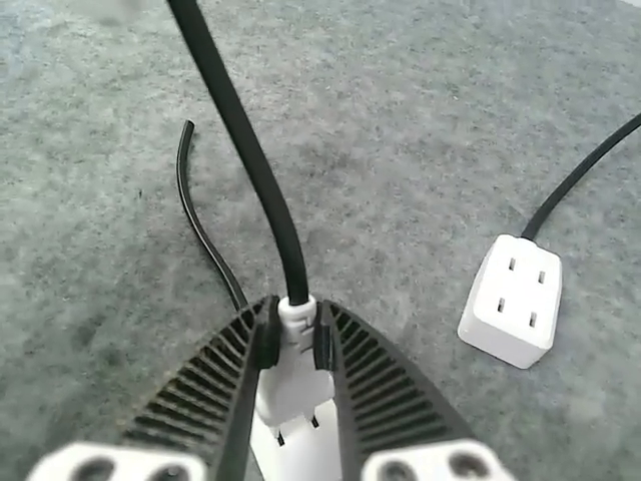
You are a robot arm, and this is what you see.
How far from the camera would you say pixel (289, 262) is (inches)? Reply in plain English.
I'd estimate 5 in.
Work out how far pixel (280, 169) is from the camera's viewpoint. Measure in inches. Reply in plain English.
Depth: 9 in.
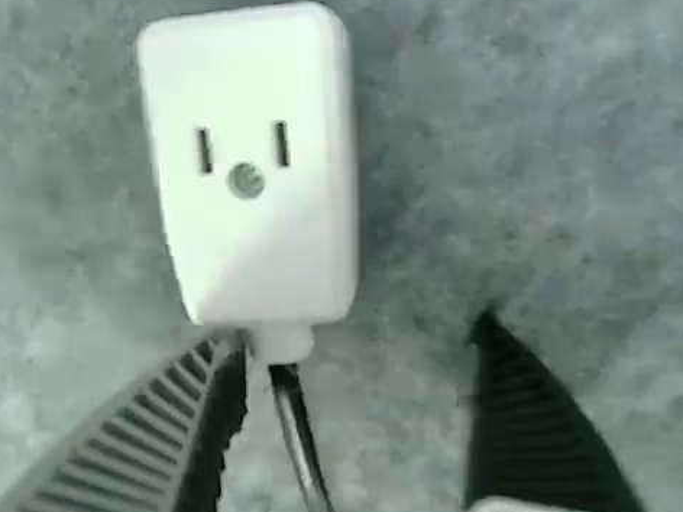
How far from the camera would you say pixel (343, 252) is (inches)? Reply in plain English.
I'd estimate 4 in.
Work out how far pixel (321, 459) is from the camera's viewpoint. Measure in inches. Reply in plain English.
Depth: 5 in.
